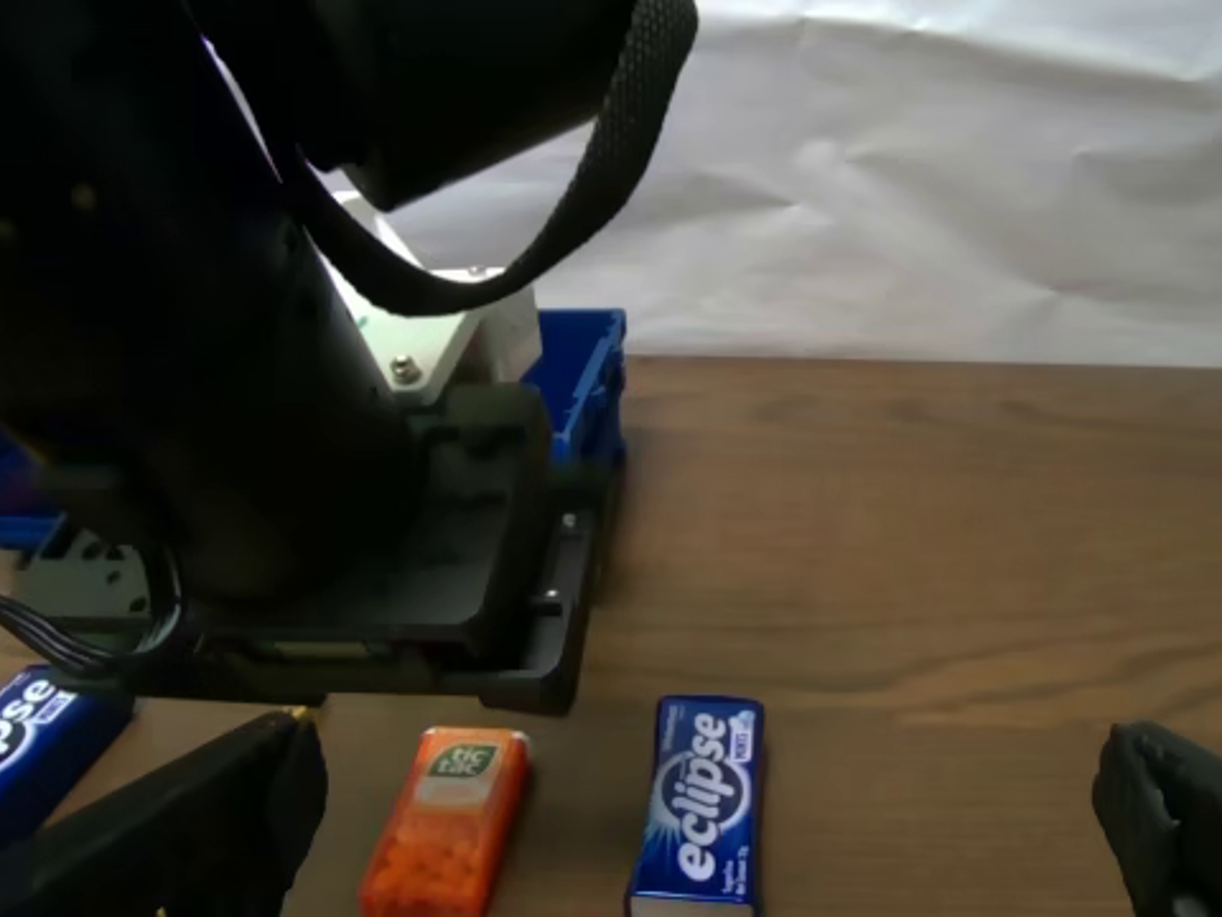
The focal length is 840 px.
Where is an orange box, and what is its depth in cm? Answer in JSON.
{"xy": [431, 874], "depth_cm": 24.7}
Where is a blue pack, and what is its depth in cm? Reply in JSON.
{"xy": [698, 862], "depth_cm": 23.6}
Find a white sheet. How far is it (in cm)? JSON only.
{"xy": [1185, 182], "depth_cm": 53.7}
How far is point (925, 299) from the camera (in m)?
0.583
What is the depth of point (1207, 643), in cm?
36.0
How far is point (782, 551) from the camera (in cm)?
41.8
